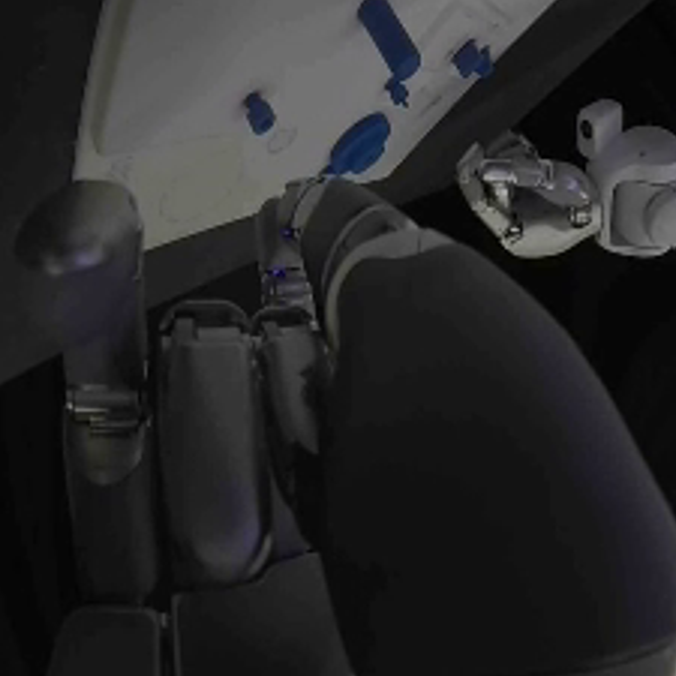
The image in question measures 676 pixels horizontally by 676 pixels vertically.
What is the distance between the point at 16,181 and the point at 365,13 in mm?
176

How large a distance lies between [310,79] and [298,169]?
120mm

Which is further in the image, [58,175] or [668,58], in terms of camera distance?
[668,58]

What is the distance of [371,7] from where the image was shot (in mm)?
169

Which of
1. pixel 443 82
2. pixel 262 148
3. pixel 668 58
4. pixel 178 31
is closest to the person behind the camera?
pixel 178 31

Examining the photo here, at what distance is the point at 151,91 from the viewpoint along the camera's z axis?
0.451 feet

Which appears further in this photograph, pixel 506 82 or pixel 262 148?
pixel 506 82

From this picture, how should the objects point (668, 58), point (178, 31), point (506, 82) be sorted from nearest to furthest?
point (178, 31) < point (506, 82) < point (668, 58)

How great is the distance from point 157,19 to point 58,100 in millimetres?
59

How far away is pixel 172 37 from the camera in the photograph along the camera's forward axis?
0.406 ft

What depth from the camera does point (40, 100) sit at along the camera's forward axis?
128 mm

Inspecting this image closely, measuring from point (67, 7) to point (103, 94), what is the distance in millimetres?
30

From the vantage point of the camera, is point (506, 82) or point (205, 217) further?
point (506, 82)

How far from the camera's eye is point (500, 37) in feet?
1.038

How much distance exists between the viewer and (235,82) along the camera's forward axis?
166mm

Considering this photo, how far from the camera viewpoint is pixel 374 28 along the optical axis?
171 millimetres

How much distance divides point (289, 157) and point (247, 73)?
127 millimetres

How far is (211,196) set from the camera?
267 mm

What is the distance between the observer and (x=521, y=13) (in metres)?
0.293

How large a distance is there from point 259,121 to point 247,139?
0.059m

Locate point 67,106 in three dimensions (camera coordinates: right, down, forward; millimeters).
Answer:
(-116, -75, 139)

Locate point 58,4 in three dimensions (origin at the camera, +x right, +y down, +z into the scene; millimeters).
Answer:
(-99, -89, 103)

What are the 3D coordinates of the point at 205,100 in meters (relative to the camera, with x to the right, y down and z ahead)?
(-0.060, -0.083, 0.164)
